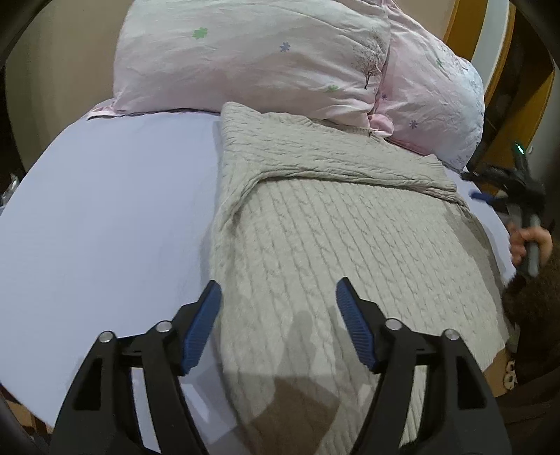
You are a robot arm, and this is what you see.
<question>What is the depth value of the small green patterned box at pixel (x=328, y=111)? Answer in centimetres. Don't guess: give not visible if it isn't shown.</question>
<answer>not visible</answer>
